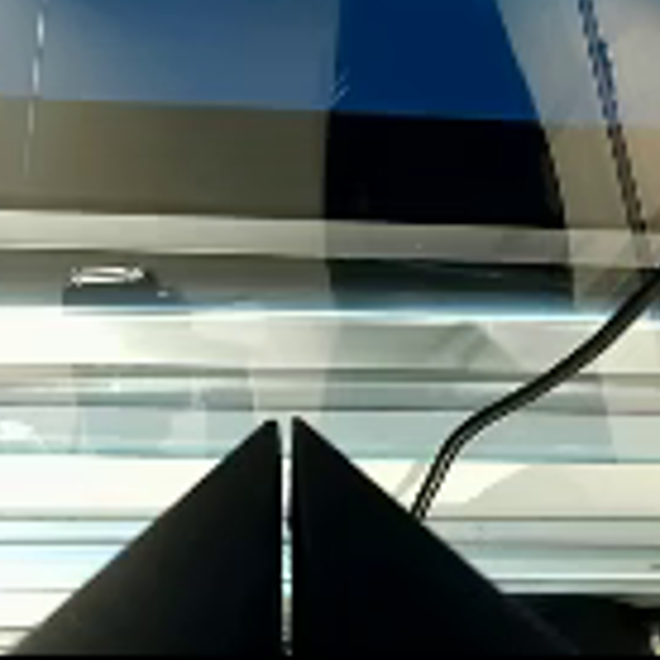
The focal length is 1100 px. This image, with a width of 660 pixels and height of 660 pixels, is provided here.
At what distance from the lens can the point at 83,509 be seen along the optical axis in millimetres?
469

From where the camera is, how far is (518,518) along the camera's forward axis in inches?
20.91

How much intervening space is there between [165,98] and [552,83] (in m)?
0.144

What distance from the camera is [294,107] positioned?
39.3 centimetres

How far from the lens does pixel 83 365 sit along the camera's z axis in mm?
404

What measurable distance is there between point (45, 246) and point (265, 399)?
0.349 feet

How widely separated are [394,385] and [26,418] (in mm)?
145

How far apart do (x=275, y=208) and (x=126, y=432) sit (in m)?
0.110

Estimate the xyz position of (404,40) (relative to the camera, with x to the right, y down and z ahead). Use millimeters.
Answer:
(27, -107, 408)

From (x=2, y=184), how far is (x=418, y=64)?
0.513ft

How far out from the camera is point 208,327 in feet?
1.294

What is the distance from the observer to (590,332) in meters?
0.425

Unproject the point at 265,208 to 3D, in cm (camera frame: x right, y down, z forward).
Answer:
(-2.3, -4.3, 38.4)

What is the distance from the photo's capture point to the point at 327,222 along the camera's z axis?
39.0 centimetres

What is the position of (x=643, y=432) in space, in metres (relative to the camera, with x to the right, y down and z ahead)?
(0.130, 0.043, 0.469)

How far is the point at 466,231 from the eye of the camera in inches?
15.92

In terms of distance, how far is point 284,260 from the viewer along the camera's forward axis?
39.3 centimetres

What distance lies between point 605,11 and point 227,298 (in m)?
0.185
